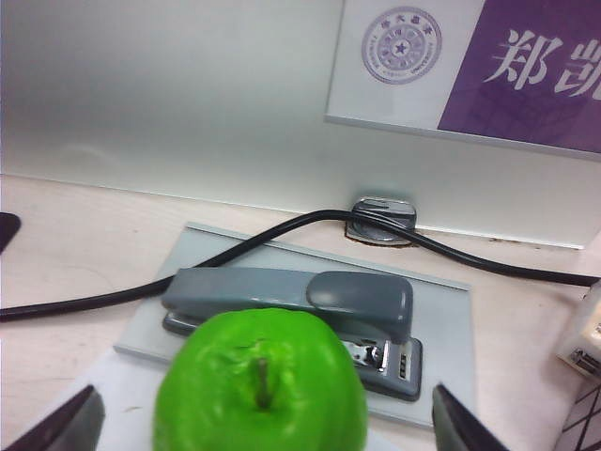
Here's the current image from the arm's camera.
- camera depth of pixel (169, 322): 224 mm
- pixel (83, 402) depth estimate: 85 mm
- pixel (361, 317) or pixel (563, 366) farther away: pixel (563, 366)
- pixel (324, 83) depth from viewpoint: 226 mm
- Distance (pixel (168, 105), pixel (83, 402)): 199 mm
